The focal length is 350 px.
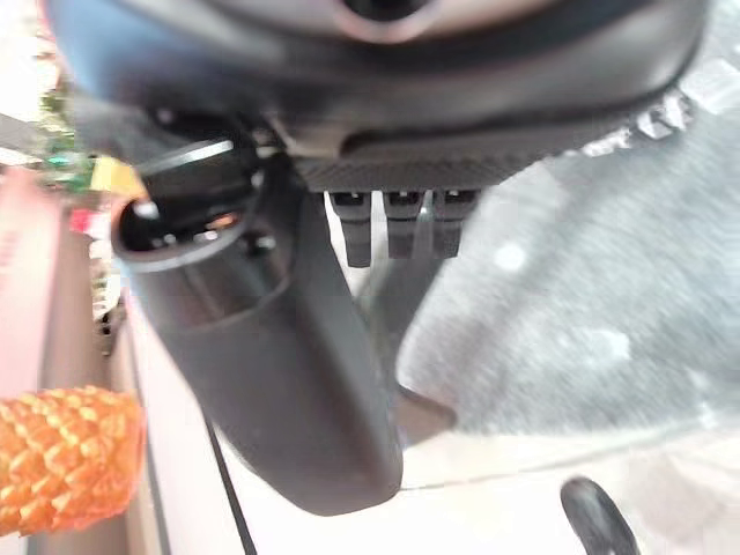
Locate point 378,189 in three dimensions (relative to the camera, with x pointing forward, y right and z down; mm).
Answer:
(73, 2, -21)

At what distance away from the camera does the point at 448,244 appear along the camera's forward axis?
0.151 m

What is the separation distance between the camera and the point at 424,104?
4.6 cm

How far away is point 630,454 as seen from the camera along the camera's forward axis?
0.196 meters

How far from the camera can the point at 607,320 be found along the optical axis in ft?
0.674

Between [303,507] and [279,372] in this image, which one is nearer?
[279,372]

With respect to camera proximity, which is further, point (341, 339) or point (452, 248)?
point (452, 248)

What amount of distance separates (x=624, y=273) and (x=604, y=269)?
11 mm

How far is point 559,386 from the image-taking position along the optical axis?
220 mm

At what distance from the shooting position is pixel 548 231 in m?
0.236

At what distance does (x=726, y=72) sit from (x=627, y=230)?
0.309 ft

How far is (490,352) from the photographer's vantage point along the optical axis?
0.243 meters

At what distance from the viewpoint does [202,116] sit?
0.158ft

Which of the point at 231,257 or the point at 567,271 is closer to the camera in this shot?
the point at 231,257

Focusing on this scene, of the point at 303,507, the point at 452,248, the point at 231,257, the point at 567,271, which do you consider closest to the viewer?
the point at 231,257

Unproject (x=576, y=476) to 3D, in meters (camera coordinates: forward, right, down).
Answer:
(0.208, 0.124, 0.113)

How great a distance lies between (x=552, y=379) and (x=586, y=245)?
0.087 meters

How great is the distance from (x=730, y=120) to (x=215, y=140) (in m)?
0.264

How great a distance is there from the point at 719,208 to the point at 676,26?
20.6 cm

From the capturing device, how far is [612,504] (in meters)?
0.187

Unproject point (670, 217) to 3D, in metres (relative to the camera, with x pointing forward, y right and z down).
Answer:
(0.197, 0.170, -0.039)

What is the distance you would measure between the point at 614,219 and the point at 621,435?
12.7 centimetres

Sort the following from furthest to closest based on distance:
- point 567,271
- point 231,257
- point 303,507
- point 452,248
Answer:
point 567,271 → point 452,248 → point 303,507 → point 231,257
